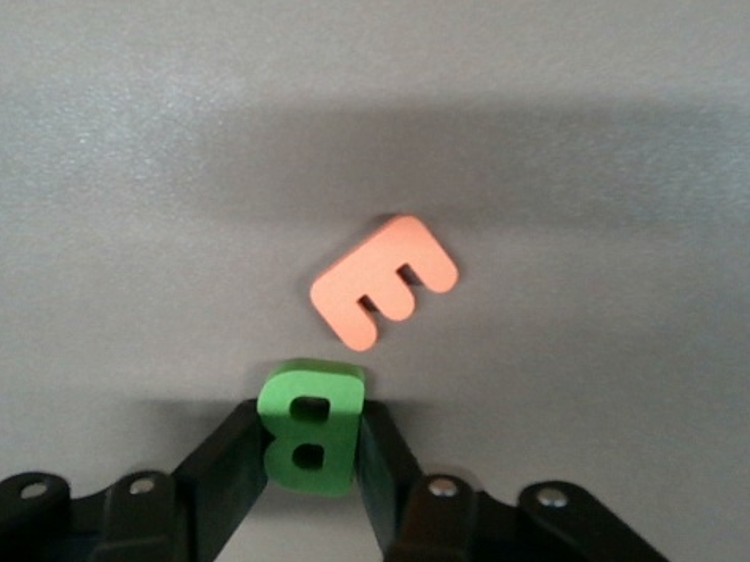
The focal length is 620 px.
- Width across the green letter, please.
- ~0.9 inches
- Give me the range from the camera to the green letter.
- ~6.1 inches
